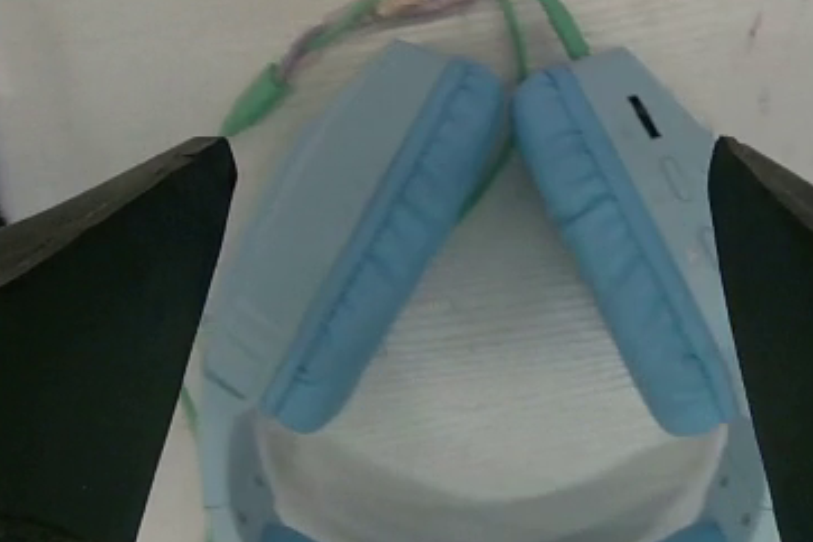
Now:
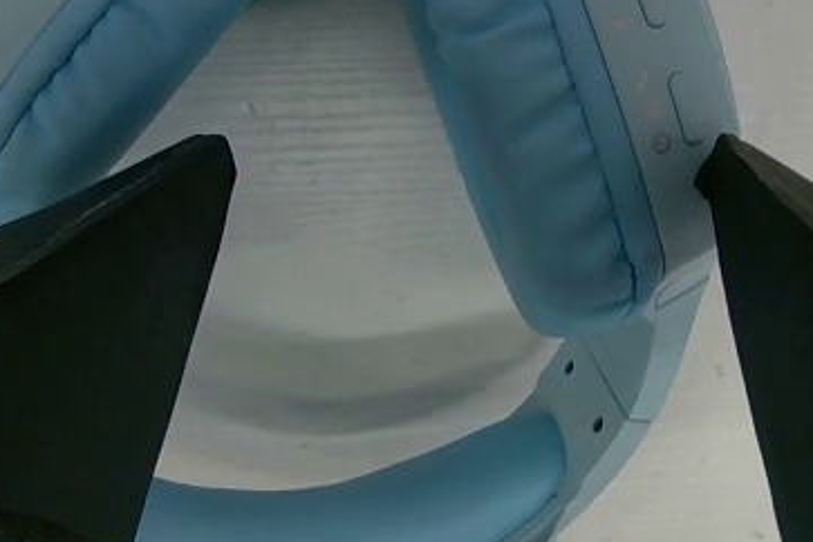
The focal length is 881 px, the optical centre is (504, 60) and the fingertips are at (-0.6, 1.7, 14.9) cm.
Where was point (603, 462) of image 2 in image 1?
out of view
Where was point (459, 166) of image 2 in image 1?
[605, 331]
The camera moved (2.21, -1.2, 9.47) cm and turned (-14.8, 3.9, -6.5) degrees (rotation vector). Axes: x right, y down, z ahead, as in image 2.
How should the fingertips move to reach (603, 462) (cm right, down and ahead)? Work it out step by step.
Same point in image 1: out of view, so can't triangulate
Depth ≈ 19.3 cm
Right of the camera = (x − centre x) × depth ÷ focal length = (603 − 504) × 19.3 ÷ 881 = 2.2 cm
Down from the camera = (y − centre y) × depth ÷ focal length = (462 − 60) × 19.3 ÷ 881 = 8.8 cm
From the fingertips = (right, down, depth) − fingertips = (2.2, 8.8, 19.3) − (-0.6, 1.7, 14.9) = (2.8, 7.1, 4.4) cm
Between the fingers? no
